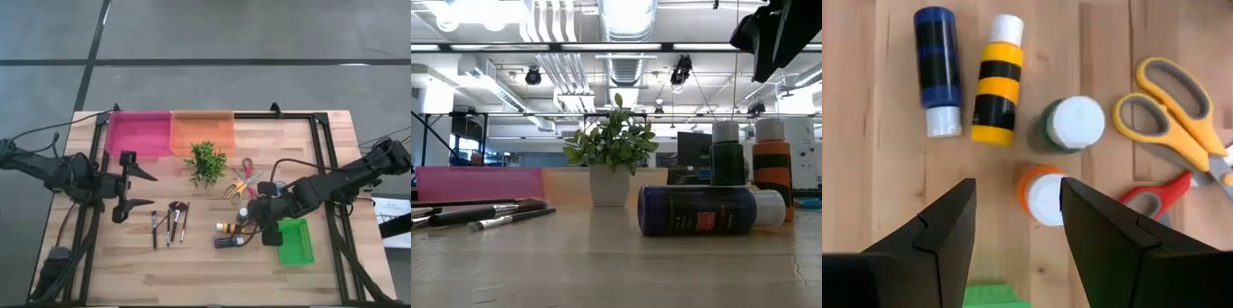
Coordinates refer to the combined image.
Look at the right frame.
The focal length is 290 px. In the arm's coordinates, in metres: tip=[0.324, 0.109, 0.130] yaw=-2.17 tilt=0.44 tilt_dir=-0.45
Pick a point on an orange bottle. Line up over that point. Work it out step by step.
Orange bottle: at (1045, 196)
Spot straight below the gripper: (1021, 186)
Offset right in the image: about 0.011 m
Offset up in the image: about -0.004 m
Image right, in the arm's axes = (cos(yaw), sin(yaw)) = (cos(-2.17), sin(-2.17)) = (-0.564, -0.826)
Image up, in the arm's axes = (-sin(yaw), cos(yaw)) = (0.826, -0.564)
Move = offset right * image right + offset up * image up = 0.011 * (-0.564, -0.826) + (-0.004) * (0.826, -0.564) = (-0.010, -0.007) m
New position = tip + move = (0.324, 0.109) + (-0.010, -0.007) = (0.314, 0.102) m
Distance to move = sqrt((-0.010)^2 + (-0.007)^2) = 0.012 m
Lined up before moving (within 0.02 m)? 0.012 < 0.02, so yes
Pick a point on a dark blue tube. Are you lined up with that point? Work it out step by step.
Dark blue tube: at (938, 69)
Spot straight below the gripper: (1021, 186)
Offset right in the image: about -0.061 m
Offset up in the image: about 0.083 m
Image right, in the arm's axes = (cos(yaw), sin(yaw)) = (cos(-2.17), sin(-2.17)) = (-0.564, -0.826)
Image up, in the arm's axes = (-sin(yaw), cos(yaw)) = (0.826, -0.564)
Move = offset right * image right + offset up * image up = -0.061 * (-0.564, -0.826) + 0.083 * (0.826, -0.564) = (0.103, 0.004) m
New position = tip + move = (0.324, 0.109) + (0.103, 0.004) = (0.427, 0.113) m
Distance to move = sqrt(0.103^2 + 0.004^2) = 0.103 m
Lined up (within 0.02 m)? 0.103 >= 0.02, so no
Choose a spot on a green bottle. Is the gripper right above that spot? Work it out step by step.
Green bottle: at (1070, 123)
Spot straight below the gripper: (1021, 186)
Offset right in the image: about 0.025 m
Offset up in the image: about 0.033 m
Image right, in the arm's axes = (cos(yaw), sin(yaw)) = (cos(-2.17), sin(-2.17)) = (-0.564, -0.826)
Image up, in the arm's axes = (-sin(yaw), cos(yaw)) = (0.826, -0.564)
Move = offset right * image right + offset up * image up = 0.025 * (-0.564, -0.826) + 0.033 * (0.826, -0.564) = (0.013, -0.039) m
New position = tip + move = (0.324, 0.109) + (0.013, -0.039) = (0.337, 0.070) m
Distance to move = sqrt(0.013^2 + (-0.039)^2) = 0.041 m
Lined up (within 0.02 m)? 0.041 >= 0.02, so no
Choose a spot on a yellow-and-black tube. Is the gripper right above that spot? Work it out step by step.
Yellow-and-black tube: at (998, 80)
Spot straight below the gripper: (1021, 186)
Offset right in the image: about -0.016 m
Offset up in the image: about 0.074 m
Image right, in the arm's axes = (cos(yaw), sin(yaw)) = (cos(-2.17), sin(-2.17)) = (-0.564, -0.826)
Image up, in the arm's axes = (-sin(yaw), cos(yaw)) = (0.826, -0.564)
Move = offset right * image right + offset up * image up = -0.016 * (-0.564, -0.826) + 0.074 * (0.826, -0.564) = (0.070, -0.029) m
New position = tip + move = (0.324, 0.109) + (0.070, -0.029) = (0.394, 0.080) m
Distance to move = sqrt(0.070^2 + (-0.029)^2) = 0.076 m
Lined up (within 0.02 m)? 0.076 >= 0.02, so no
